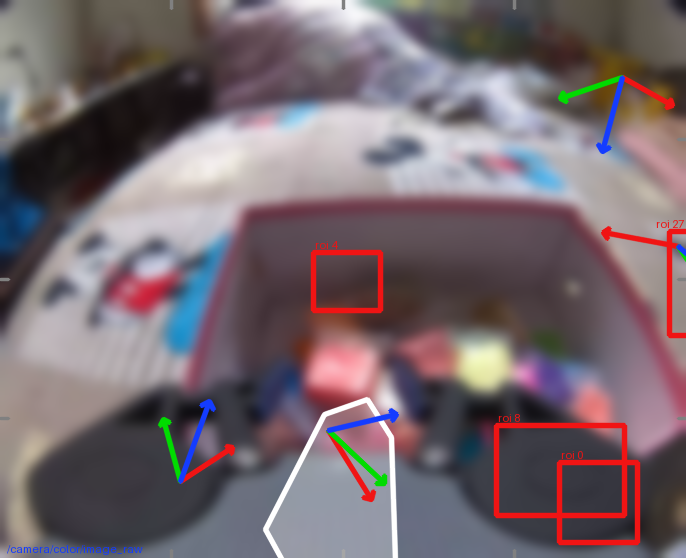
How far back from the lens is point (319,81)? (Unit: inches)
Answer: 32.0 inches
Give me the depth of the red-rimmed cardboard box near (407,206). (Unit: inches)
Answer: 8.8 inches
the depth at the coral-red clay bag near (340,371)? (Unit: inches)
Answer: 6.9 inches
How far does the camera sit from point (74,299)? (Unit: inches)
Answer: 12.3 inches
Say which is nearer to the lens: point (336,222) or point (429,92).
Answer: point (336,222)
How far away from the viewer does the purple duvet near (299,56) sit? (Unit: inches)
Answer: 31.0 inches
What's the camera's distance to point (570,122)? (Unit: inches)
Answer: 31.5 inches
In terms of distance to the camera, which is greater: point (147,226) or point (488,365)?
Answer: point (147,226)
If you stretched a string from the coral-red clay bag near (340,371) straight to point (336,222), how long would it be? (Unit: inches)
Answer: 4.3 inches
